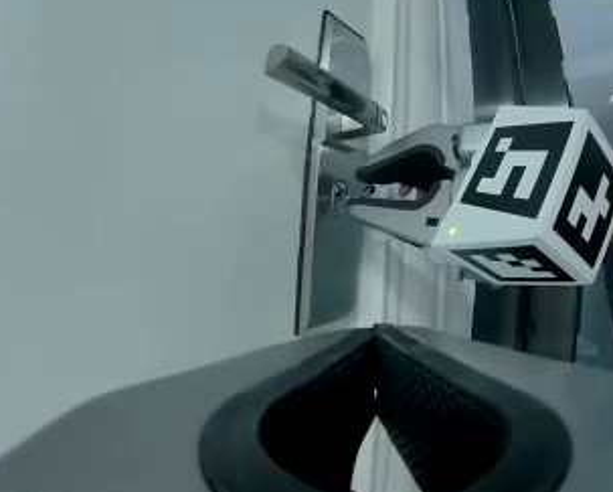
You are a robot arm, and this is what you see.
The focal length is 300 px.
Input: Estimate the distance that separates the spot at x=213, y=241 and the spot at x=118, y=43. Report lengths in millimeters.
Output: around 150mm
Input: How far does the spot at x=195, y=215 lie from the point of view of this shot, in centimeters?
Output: around 21.6cm
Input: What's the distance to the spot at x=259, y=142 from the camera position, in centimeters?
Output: around 24.2cm
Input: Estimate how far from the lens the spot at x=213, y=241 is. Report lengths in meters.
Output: around 0.226m
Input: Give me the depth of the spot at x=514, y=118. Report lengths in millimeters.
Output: around 127mm
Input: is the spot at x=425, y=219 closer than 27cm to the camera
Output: yes
